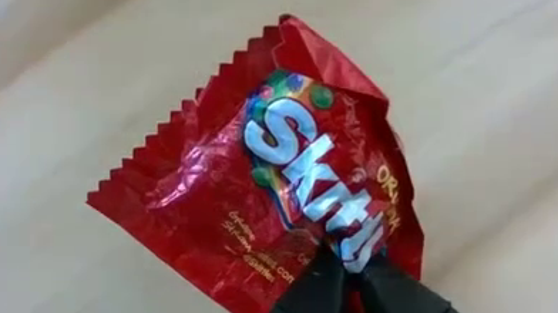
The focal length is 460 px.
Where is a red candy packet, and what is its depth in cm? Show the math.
Position in the image: (266, 175)
Edges: (199, 288), (387, 104)
Apparent size = sqrt((387 - 199)^2 + (288 - 104)^2) = 263 px
Real size ≈ 6.0 cm
Distance = focal length * real size / apparent size = 460 * 6.0 / 263 = 10.5 cm
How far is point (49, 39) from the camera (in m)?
0.155
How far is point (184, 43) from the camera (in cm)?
15.7
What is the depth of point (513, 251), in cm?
16.4
